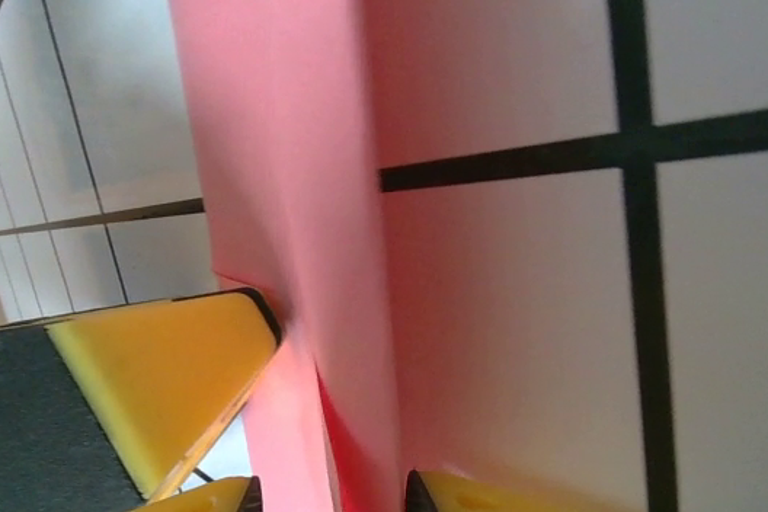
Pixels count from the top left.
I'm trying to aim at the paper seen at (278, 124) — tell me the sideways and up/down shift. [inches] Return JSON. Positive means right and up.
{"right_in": -0.4, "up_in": 2.0}
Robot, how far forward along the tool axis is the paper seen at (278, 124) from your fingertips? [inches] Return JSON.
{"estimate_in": 1.7}
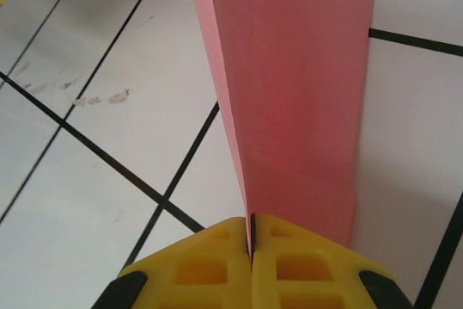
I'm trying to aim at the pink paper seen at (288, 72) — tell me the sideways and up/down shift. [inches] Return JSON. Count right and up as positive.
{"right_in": 0.6, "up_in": 0.9}
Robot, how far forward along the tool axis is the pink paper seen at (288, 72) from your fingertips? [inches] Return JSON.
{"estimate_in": 2.6}
